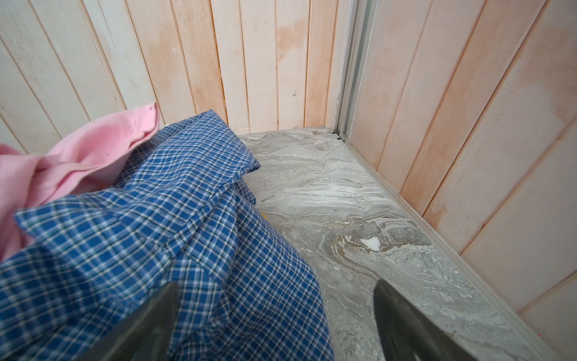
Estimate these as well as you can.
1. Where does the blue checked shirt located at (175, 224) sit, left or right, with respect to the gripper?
left
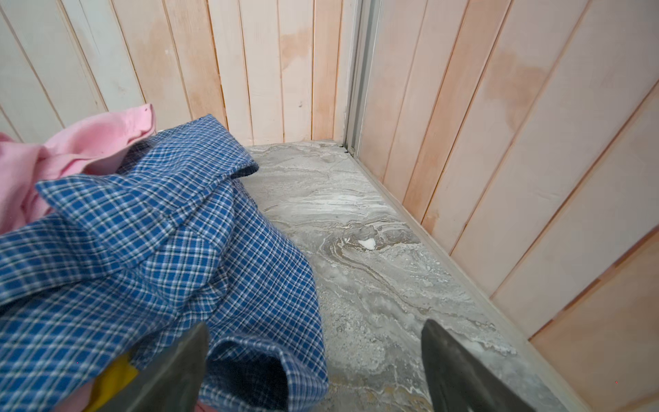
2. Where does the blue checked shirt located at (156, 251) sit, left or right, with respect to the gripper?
left
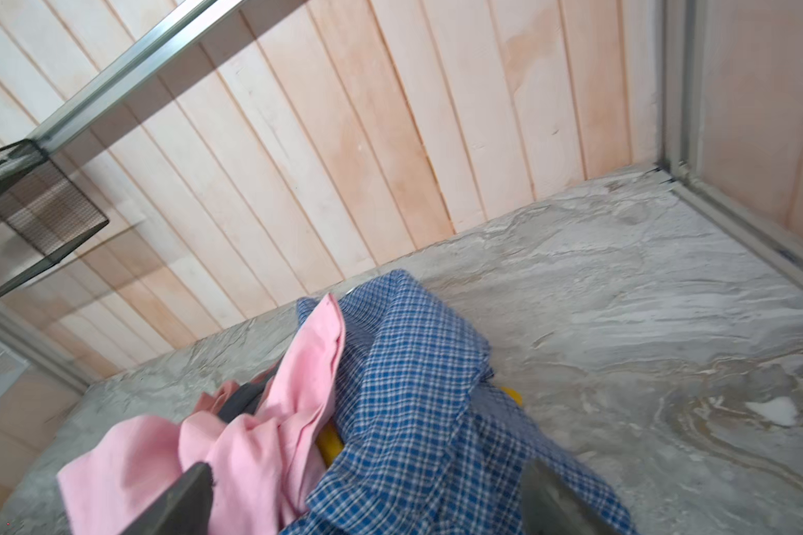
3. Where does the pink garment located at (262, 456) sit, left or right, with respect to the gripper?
left
